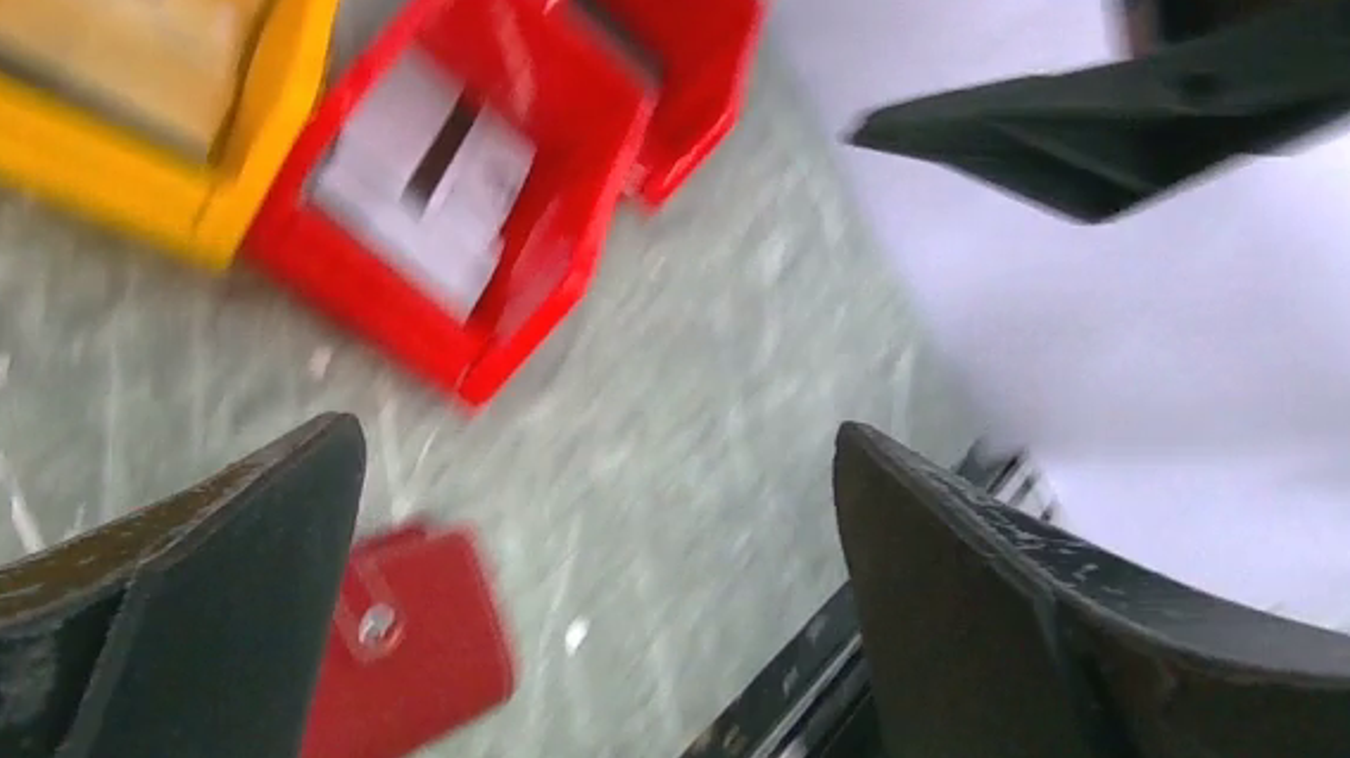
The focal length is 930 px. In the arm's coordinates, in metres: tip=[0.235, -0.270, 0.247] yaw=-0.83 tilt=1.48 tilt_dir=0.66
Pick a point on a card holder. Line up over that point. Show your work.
Card holder: at (419, 649)
Where the gripper would land: (171, 677)
Offset right in the image ≈ 0.074 m
Offset up in the image ≈ 0.016 m
Image right, in the arm's axes = (cos(yaw), sin(yaw)) = (cos(-0.83), sin(-0.83)) = (0.675, -0.738)
Image up, in the arm's axes = (-sin(yaw), cos(yaw)) = (0.738, 0.675)
Move = offset right × image right + offset up × image up = 0.074 × (0.675, -0.738) + 0.016 × (0.738, 0.675) = (0.062, -0.044) m
Goal = tip + move = (0.235, -0.270) + (0.062, -0.044) = (0.297, -0.314) m
Distance to move = √(0.062² + (-0.044)²) = 0.076 m
Lined up before moving (within 0.02 m)? 0.076 ≥ 0.02, so no
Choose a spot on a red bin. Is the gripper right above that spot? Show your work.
Red bin: at (528, 60)
Where the gripper would land: (171, 677)
Offset right in the image ≈ 0.076 m
Offset up in the image ≈ 0.289 m
Image right, in the arm's axes = (cos(yaw), sin(yaw)) = (cos(-0.83), sin(-0.83)) = (0.675, -0.738)
Image up, in the arm's axes = (-sin(yaw), cos(yaw)) = (0.738, 0.675)
Move = offset right × image right + offset up × image up = 0.076 × (0.675, -0.738) + 0.289 × (0.738, 0.675) = (0.265, 0.139) m
Goal = tip + move = (0.235, -0.270) + (0.265, 0.139) = (0.500, -0.131) m
Distance to move = √(0.265² + 0.139²) = 0.299 m
Lined up (within 0.02 m)? 0.299 ≥ 0.02, so no
